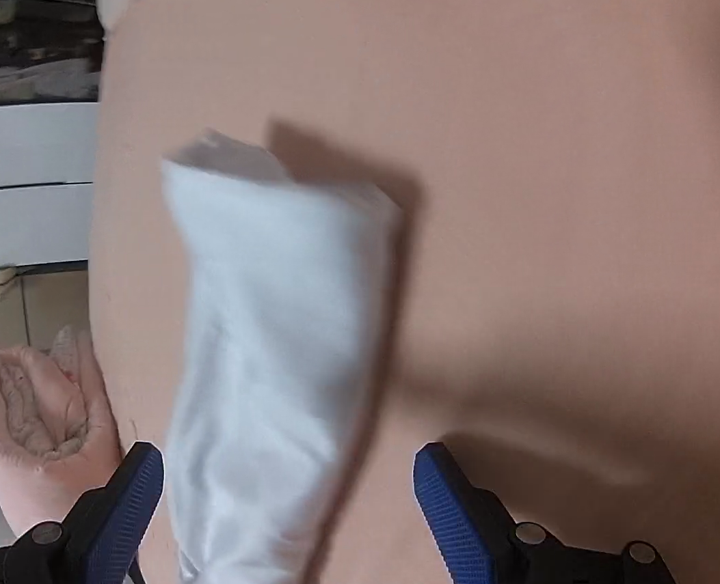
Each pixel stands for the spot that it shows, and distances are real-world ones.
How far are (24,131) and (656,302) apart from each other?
1.94m

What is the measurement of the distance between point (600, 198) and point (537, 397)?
0.05 meters

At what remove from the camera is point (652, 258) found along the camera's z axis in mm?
72

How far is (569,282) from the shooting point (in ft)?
0.29

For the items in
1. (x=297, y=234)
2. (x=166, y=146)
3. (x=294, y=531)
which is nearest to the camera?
(x=297, y=234)

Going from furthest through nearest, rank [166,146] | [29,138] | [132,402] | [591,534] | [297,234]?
[29,138]
[132,402]
[166,146]
[297,234]
[591,534]

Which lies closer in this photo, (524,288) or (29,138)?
(524,288)

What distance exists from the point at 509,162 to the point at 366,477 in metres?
0.11

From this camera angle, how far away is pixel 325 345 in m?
0.13

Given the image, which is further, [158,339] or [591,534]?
[158,339]

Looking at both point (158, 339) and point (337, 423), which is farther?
point (158, 339)

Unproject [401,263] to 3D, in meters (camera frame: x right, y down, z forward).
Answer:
(0.013, -0.009, 0.130)

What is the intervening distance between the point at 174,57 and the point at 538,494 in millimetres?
402

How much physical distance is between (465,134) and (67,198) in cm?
189.5

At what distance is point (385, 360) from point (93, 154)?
1.85 meters

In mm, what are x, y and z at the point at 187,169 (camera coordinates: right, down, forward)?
(-61, -46, 142)

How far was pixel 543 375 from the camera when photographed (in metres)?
0.09

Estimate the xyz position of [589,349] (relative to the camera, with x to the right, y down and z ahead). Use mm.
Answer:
(51, 11, 84)

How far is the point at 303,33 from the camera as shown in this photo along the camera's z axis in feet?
0.53

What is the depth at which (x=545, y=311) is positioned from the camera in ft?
0.30

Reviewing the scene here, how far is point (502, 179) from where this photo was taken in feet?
0.33

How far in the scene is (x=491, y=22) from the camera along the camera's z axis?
94mm

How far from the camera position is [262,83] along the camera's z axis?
0.19 meters
